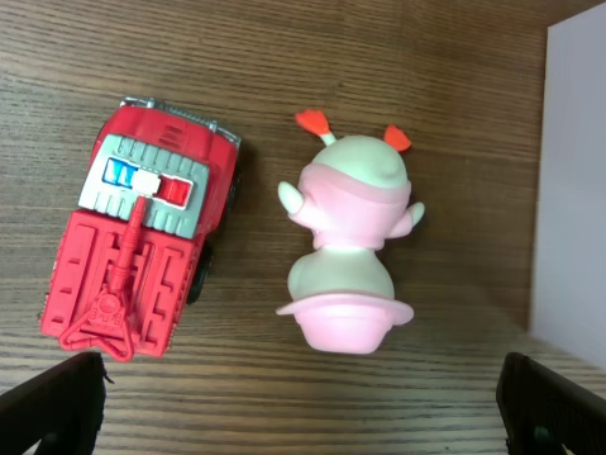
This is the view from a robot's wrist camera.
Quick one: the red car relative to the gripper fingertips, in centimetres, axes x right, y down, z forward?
(-5.0, -4.4, 4.7)
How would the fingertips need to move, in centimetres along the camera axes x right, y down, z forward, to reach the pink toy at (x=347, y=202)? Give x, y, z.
(2.0, -4.5, 9.1)
